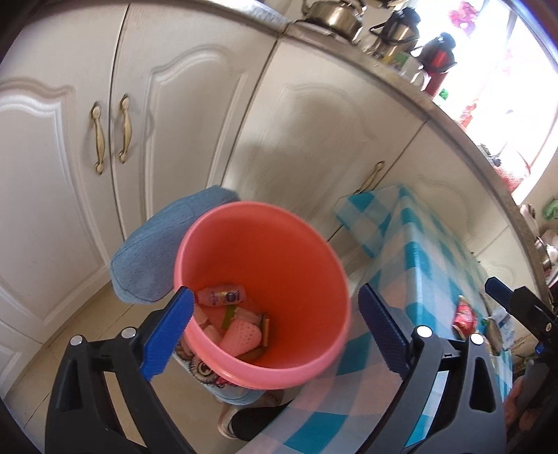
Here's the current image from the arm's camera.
From where the picture was taken, the spot at (419,93) is about 32 centimeters away.
The nearer to the camera, of the spot at (108,190) and the spot at (132,217), is the spot at (108,190).
In this image, the depth of the spot at (255,303) is roughly 42 centimeters.
Seen from the camera, the spot at (440,180) lies at a depth of 41 centimeters.
The distance from the camera to the spot at (363,59) comes out to 34 centimeters.
